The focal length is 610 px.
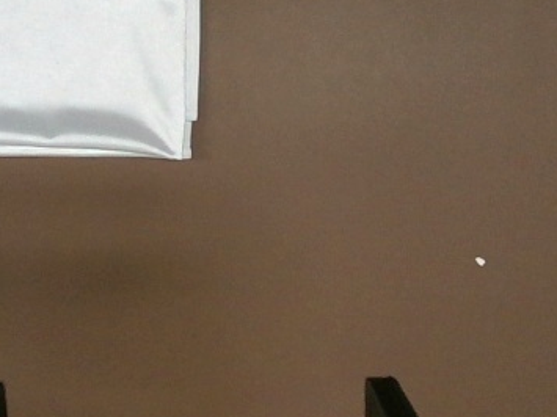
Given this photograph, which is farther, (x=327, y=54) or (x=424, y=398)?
(x=424, y=398)

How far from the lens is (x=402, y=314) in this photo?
2.125 ft

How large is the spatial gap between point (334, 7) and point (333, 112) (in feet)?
0.338

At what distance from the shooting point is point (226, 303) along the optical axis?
2.070ft

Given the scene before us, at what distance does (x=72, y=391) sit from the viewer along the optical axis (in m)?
0.633

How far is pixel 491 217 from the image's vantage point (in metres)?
0.639

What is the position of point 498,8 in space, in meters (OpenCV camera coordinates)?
(0.216, -0.198, 0.604)

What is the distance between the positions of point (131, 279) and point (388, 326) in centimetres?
27.0

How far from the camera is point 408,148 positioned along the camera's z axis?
62.0cm

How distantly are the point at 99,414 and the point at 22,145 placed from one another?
0.962 ft

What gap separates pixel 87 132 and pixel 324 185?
24.2 cm

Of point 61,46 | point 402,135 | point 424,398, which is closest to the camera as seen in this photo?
point 61,46

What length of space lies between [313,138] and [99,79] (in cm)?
22.0

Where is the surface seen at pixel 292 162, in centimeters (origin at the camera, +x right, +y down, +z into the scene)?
(1.3, -4.7, 61.3)

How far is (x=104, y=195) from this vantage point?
603mm

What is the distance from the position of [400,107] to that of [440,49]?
0.069m

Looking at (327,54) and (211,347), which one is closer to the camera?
(327,54)

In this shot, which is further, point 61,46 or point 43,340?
point 43,340

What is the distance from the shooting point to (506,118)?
2.044 feet

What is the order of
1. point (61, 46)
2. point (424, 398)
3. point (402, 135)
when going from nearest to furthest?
1. point (61, 46)
2. point (402, 135)
3. point (424, 398)

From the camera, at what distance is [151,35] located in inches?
22.67

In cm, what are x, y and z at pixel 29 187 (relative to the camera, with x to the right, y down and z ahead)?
(-25.2, -2.1, 59.5)

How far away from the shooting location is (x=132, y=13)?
0.572 m
